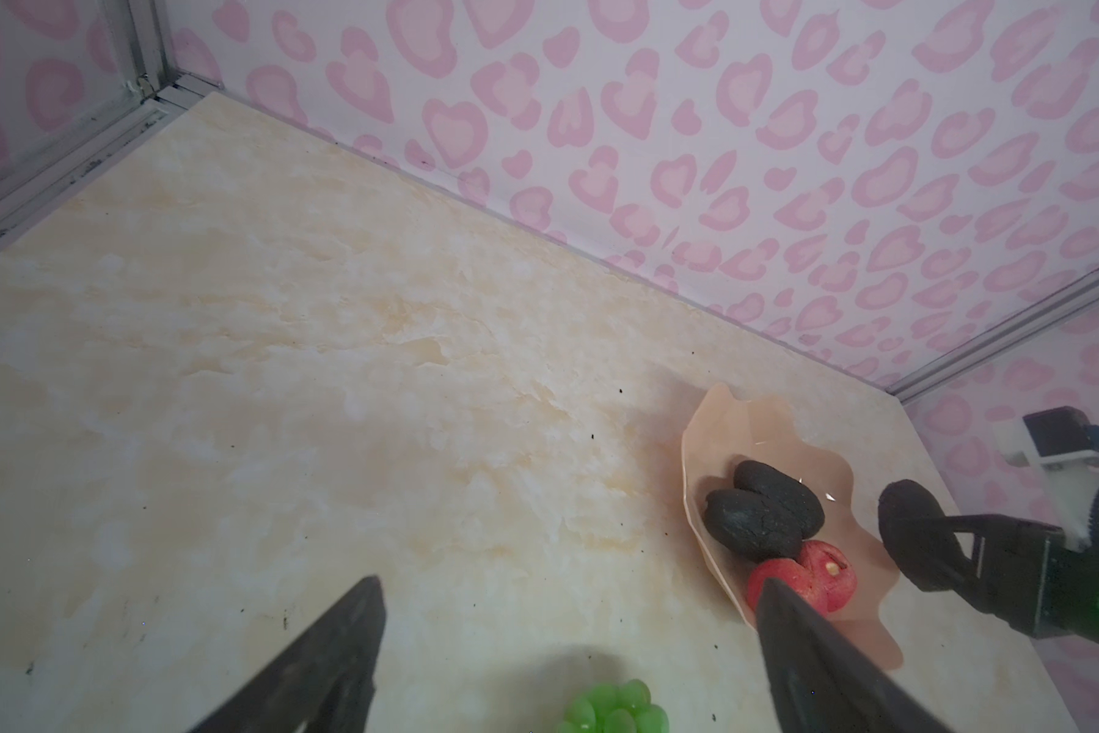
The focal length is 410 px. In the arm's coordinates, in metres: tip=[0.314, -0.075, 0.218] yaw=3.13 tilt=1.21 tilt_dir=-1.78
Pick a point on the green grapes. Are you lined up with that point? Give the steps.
Green grapes: at (612, 705)
Going straight down, the gripper lands at: (402, 684)
Error right in the picture ≈ 0.115 m
Error up in the picture ≈ -0.010 m
Picture right, in the arm's axes = (cos(yaw), sin(yaw)) = (cos(3.13), sin(3.13)) = (-1.000, 0.012)
Picture up, in the arm's axes = (-sin(yaw), cos(yaw)) = (-0.012, -1.000)
Move = error right × picture right + error up × picture up = 0.115 × (-1.000, 0.012) + (-0.010) × (-0.012, -1.000) = (-0.115, 0.011) m
Goal = tip + move = (0.314, -0.075) + (-0.115, 0.011) = (0.199, -0.064) m
Length of the move = √((-0.115)² + 0.011²) = 0.116 m
Lined up (within 0.02 m)? 0.116 ≥ 0.02, so no
